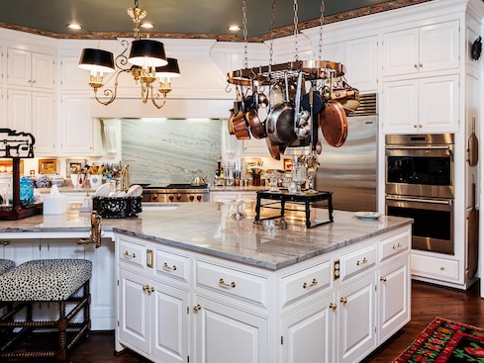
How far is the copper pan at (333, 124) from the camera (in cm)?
247.3
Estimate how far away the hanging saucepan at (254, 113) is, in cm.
265.6
